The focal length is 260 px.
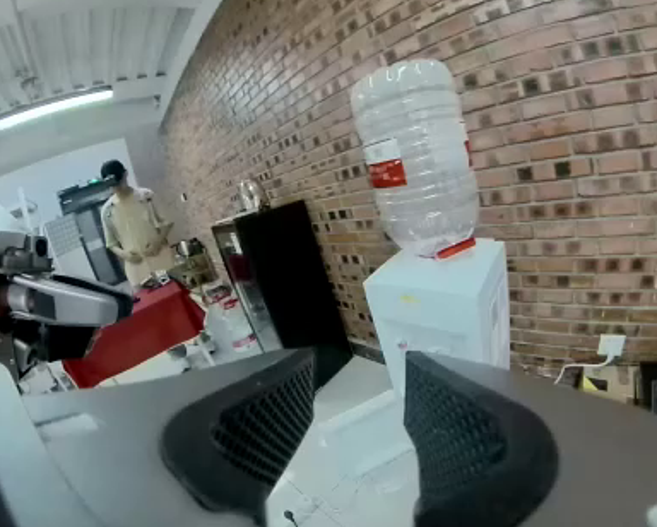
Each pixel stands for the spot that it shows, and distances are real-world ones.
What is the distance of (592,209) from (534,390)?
81.2cm

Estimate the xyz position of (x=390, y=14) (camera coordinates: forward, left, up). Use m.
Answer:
(0.611, -0.188, 0.825)

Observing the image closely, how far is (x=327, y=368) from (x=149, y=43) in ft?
10.569

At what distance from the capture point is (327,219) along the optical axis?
4.267 feet

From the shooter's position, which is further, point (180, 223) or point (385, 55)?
point (180, 223)

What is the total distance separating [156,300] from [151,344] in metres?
0.264

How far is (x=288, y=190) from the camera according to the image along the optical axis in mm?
1433

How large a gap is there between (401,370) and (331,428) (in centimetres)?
30.6

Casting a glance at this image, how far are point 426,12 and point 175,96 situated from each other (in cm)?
270.4

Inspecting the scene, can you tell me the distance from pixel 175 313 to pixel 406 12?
72.83 inches

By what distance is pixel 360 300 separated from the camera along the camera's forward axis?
4.600 ft

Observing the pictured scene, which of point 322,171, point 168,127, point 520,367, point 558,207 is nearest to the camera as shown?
point 558,207

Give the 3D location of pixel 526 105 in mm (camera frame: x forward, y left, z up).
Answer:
(501, -535, 422)

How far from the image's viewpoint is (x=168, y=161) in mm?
3153

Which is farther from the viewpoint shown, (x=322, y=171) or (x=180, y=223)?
(x=180, y=223)

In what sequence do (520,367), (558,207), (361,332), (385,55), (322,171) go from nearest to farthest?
1. (558,207)
2. (385,55)
3. (520,367)
4. (322,171)
5. (361,332)

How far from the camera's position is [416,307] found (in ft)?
1.862

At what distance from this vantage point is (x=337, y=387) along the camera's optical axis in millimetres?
1447

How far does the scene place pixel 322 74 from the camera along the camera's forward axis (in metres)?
0.920

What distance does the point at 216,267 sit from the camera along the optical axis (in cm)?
320.3

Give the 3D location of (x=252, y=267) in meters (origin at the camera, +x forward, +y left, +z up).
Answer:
(1.185, 0.350, -0.023)

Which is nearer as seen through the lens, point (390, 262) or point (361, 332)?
point (390, 262)

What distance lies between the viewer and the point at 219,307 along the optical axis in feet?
6.074
